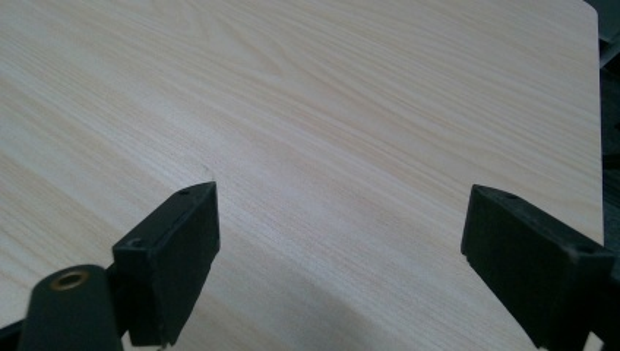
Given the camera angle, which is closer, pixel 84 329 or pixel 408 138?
pixel 84 329

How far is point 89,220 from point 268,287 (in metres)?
0.081

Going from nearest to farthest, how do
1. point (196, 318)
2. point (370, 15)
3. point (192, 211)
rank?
1. point (192, 211)
2. point (196, 318)
3. point (370, 15)

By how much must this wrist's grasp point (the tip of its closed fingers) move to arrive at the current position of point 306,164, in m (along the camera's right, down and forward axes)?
(-0.011, -0.012, 0.059)

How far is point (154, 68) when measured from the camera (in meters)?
0.189

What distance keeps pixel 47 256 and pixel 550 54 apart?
392 mm

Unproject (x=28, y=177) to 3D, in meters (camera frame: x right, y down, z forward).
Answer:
(-0.124, 0.001, 0.139)

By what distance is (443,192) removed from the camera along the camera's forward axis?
179 mm

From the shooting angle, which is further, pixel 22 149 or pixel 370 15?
pixel 370 15

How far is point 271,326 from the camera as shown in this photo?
12.5 cm

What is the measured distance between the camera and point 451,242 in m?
0.162

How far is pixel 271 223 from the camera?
149mm

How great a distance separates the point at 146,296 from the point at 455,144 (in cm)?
19.3

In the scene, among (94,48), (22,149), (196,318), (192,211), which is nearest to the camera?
(192,211)

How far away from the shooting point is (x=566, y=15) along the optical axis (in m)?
0.343

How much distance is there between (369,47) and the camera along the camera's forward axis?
0.243 m

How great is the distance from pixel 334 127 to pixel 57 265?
14.6cm

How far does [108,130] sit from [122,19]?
95 millimetres

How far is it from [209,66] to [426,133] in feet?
0.469

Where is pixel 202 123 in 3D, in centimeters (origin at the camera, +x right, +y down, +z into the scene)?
(-5.8, -2.8, 17.3)

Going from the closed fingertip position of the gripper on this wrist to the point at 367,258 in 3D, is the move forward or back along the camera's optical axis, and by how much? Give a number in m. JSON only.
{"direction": "forward", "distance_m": 0.036}

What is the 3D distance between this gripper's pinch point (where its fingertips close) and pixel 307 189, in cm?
5.2

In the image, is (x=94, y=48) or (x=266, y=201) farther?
(x=94, y=48)

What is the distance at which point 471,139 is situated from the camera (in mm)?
208

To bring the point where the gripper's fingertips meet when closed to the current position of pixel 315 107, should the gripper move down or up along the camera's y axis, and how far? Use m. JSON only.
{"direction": "up", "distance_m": 0.048}

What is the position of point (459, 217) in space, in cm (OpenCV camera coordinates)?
(8.1, 2.3, 17.2)

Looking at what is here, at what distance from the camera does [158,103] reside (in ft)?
0.575
